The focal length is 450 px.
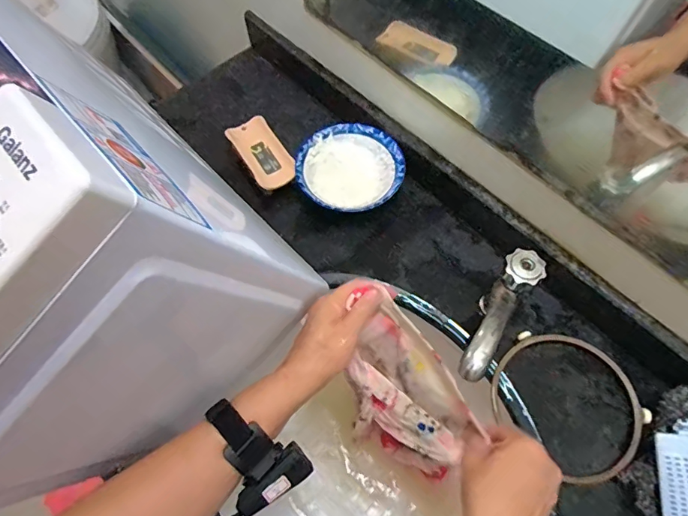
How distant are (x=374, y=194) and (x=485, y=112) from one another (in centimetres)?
19.6

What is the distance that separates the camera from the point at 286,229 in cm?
62.7

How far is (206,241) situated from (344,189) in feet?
1.234

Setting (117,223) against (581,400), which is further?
(581,400)

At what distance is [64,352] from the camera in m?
0.239

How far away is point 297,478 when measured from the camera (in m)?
0.403

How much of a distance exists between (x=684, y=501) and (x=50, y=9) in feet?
5.466

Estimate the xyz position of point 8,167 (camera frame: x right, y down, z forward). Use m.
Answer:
(-0.147, -0.040, 0.194)

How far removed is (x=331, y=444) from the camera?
1.912 feet

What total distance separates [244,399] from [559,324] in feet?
1.257

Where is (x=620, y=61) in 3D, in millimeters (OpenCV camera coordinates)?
(345, -245, 577)

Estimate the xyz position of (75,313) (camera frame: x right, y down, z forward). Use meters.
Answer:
(-0.137, 0.028, 0.226)

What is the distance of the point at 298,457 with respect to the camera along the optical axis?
1.320 ft

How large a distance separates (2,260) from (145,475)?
0.227 meters

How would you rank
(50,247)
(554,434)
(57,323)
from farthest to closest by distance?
1. (554,434)
2. (57,323)
3. (50,247)

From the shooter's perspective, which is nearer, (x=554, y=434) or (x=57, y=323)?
(x=57, y=323)

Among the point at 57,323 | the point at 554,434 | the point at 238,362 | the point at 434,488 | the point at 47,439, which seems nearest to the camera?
the point at 57,323

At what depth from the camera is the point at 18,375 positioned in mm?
227

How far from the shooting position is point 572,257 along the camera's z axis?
52.8 cm

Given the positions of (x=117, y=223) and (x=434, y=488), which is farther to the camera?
(x=434, y=488)

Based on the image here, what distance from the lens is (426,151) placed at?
0.601 m

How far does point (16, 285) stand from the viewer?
0.626ft

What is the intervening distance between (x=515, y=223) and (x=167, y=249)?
439 millimetres
